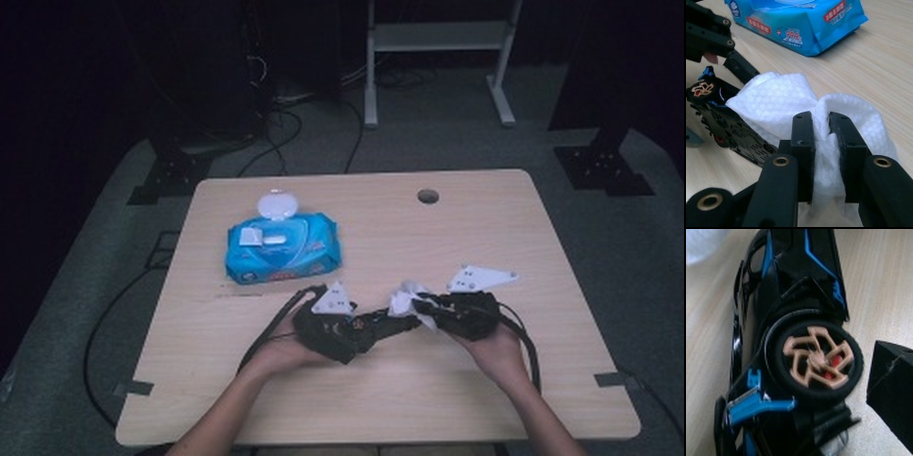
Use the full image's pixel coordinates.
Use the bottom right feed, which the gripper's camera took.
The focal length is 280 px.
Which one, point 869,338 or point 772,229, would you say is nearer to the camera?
point 772,229

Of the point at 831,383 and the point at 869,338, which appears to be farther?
the point at 869,338

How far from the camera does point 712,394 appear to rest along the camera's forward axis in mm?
126

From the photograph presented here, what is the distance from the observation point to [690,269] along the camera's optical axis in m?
0.164

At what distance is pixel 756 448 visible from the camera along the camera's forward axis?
8.0 cm

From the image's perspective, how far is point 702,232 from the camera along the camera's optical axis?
134 millimetres

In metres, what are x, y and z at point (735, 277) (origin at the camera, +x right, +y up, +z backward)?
(-0.038, 0.039, -0.163)

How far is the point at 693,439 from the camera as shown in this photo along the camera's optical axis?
114 millimetres

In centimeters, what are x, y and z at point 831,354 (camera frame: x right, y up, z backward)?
(0.8, -0.3, -8.0)

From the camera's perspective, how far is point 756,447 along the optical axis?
79 mm

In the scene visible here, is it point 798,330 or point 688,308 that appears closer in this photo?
point 798,330

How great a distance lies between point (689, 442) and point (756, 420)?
54mm

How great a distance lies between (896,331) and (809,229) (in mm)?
86

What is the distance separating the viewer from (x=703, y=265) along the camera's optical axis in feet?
0.548

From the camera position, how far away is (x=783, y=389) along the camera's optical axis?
77 mm

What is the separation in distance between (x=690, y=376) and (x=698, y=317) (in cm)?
3.6

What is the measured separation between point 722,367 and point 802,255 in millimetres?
69
